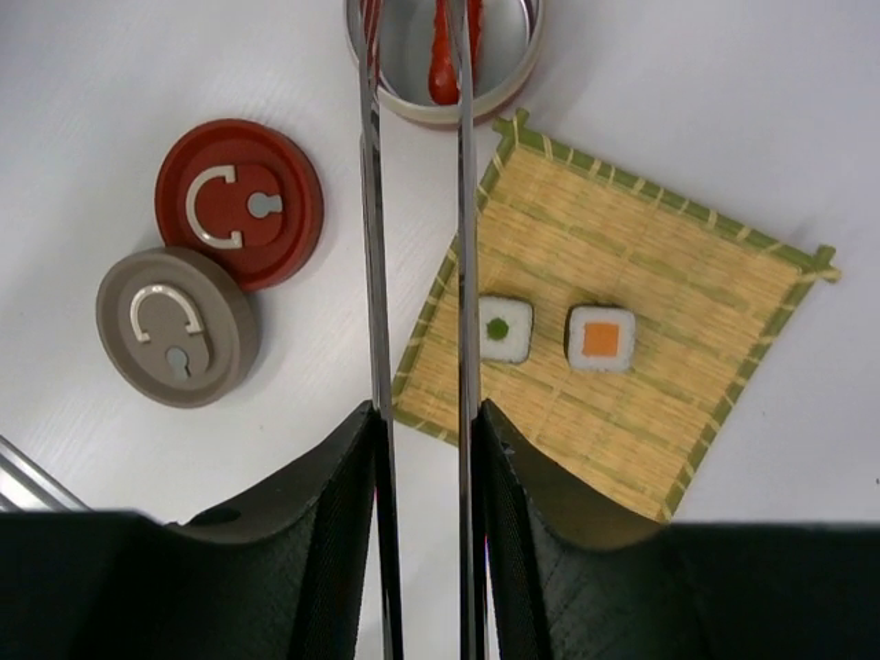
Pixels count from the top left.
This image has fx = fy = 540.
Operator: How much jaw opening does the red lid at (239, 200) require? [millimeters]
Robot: It's about 118 millimeters across.
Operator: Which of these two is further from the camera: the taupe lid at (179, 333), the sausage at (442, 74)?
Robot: That's the taupe lid.
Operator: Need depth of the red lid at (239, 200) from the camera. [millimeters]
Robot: The red lid at (239, 200) sits about 363 millimeters away.
